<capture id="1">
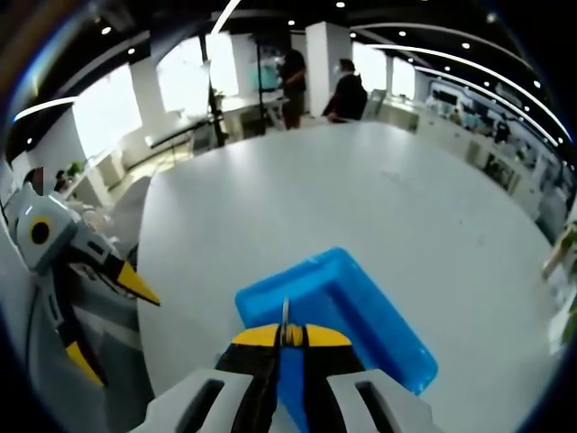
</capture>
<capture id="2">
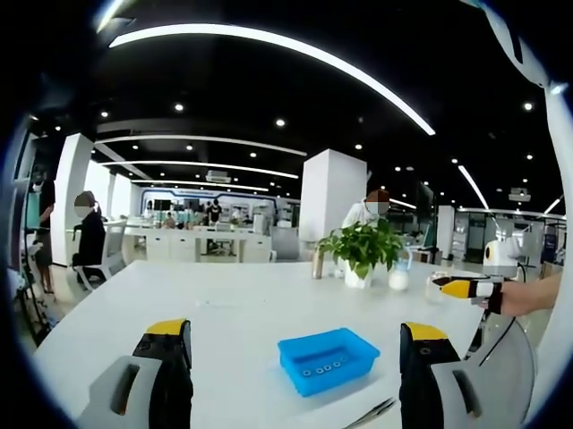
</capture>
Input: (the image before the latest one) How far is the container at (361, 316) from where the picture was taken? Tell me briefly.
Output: Roughly 7.6 inches from the viewpoint.
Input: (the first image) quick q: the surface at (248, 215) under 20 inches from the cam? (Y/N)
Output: Y.
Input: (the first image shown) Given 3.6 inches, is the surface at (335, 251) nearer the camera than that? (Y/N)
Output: N.
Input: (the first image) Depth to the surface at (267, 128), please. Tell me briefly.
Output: Looks like 76.5 inches.
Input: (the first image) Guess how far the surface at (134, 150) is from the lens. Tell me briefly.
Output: 96.6 inches from the camera.
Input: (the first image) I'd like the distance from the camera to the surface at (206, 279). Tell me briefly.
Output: 9.5 inches or so.
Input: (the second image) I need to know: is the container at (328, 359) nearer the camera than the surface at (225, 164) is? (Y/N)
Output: Y.
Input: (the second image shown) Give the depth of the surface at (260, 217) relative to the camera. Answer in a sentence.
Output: It's about 133.2 inches away.
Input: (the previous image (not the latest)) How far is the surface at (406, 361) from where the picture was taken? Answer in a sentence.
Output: I'd estimate 5.3 inches.
